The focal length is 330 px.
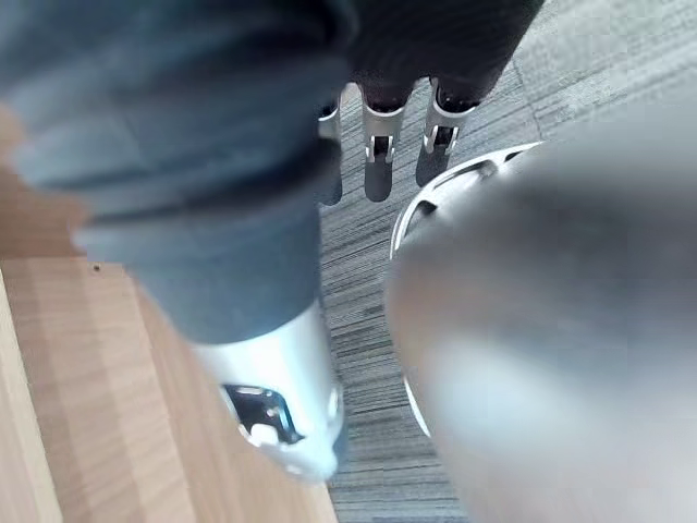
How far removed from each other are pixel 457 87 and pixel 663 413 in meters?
0.107

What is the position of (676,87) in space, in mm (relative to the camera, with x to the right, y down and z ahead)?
(463, -253, 436)

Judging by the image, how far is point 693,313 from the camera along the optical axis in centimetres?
8.3

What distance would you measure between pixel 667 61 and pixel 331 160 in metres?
0.651

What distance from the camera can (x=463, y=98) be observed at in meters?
0.120

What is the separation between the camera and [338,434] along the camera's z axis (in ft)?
0.266

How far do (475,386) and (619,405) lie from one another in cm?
4.1

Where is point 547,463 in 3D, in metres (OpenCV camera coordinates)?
(0.055, 0.050, 0.086)

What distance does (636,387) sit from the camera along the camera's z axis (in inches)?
3.21

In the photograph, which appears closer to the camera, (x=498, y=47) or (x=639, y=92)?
(x=498, y=47)

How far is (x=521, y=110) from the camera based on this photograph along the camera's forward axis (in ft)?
1.688

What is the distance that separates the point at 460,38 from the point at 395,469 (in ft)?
2.441

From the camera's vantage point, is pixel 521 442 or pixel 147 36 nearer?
pixel 147 36

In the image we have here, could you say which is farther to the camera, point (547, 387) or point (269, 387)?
point (547, 387)

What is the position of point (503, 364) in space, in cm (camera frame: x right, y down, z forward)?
(5.6, 3.1, 11.2)

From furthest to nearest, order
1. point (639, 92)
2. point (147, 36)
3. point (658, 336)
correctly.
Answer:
point (639, 92) > point (658, 336) > point (147, 36)

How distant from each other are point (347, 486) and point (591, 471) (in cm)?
74.4

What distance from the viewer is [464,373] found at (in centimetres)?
12.1

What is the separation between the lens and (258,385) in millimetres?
64

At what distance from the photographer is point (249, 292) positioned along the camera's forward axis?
5.3cm

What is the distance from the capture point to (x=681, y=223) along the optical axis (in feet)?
0.330

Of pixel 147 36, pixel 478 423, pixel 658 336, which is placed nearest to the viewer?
pixel 147 36

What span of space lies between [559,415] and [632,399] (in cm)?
1.8
